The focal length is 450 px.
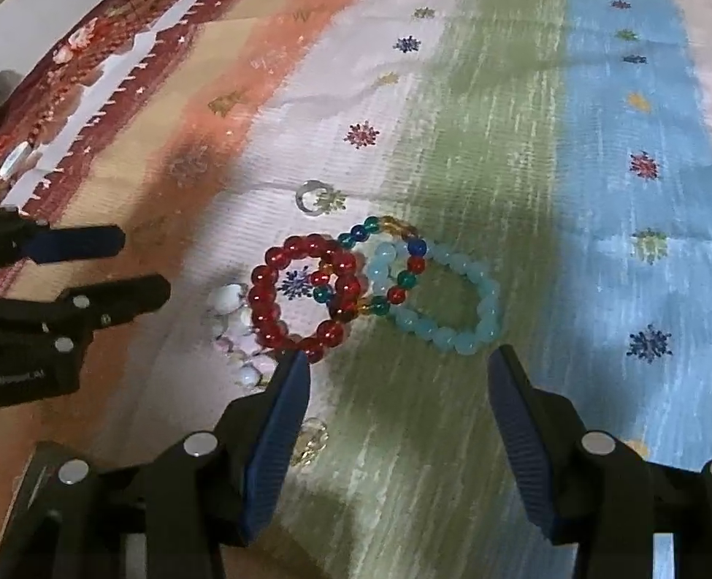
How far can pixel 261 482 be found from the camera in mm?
80

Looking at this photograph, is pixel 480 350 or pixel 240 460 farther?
pixel 480 350

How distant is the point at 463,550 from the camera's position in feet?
0.553

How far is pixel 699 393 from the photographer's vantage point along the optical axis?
164 mm

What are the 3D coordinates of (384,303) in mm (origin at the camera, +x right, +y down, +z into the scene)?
(15, 7, 234)

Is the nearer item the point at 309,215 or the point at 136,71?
the point at 309,215

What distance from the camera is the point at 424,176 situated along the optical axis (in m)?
0.269

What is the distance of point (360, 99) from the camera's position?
1.034ft

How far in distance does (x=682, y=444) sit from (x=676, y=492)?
133 mm

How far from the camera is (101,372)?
25.1 centimetres

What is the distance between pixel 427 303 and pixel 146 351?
171 millimetres

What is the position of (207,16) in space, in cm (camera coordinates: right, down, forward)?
(-20.1, -34.2, 47.6)

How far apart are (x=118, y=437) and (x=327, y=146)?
0.234m

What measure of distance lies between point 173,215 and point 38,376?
0.204 metres

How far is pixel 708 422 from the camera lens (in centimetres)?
15.7

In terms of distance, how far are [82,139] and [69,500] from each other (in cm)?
47.2

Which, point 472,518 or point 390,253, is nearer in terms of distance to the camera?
point 472,518

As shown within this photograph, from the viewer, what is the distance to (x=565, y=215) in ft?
0.756

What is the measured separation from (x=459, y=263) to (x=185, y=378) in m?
0.167

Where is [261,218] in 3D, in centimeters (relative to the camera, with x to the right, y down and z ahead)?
(-6.2, -4.5, 28.3)

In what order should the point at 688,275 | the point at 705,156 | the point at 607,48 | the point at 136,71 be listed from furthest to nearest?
the point at 136,71 > the point at 607,48 > the point at 705,156 > the point at 688,275

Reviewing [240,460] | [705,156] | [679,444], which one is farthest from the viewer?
[705,156]

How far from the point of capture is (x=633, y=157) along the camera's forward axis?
233mm
